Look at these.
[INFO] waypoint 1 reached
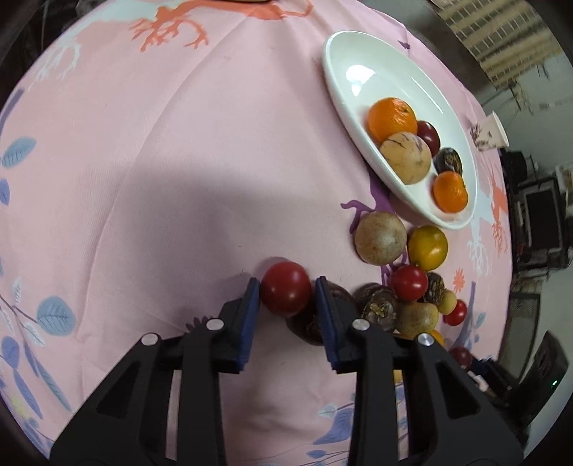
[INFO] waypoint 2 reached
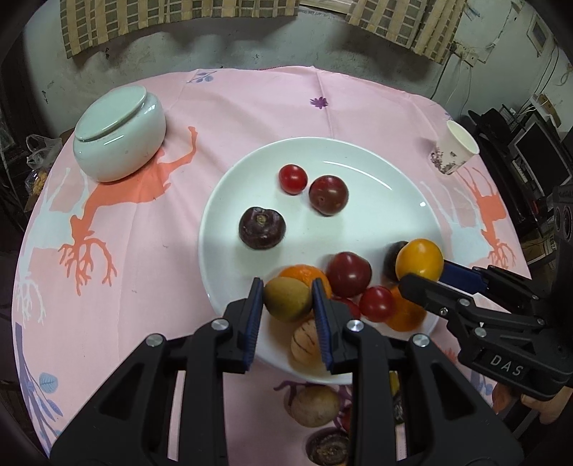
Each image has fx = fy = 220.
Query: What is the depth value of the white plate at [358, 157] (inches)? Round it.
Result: 10
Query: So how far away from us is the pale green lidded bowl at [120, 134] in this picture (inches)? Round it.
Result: 7
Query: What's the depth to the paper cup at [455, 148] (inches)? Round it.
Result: 10
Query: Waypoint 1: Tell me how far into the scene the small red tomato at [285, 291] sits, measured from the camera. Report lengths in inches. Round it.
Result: 4
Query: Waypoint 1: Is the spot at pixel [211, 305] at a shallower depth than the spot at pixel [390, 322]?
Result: yes
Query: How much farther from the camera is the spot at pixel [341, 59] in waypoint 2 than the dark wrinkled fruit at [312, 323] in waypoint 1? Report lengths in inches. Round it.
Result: 23
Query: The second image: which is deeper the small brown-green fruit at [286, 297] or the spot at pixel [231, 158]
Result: spot at pixel [231, 158]
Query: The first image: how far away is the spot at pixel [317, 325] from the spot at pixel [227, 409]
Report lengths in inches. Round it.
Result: 3
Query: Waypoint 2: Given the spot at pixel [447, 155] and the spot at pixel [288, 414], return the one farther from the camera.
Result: spot at pixel [447, 155]
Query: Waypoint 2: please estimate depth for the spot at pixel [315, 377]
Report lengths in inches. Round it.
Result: 5
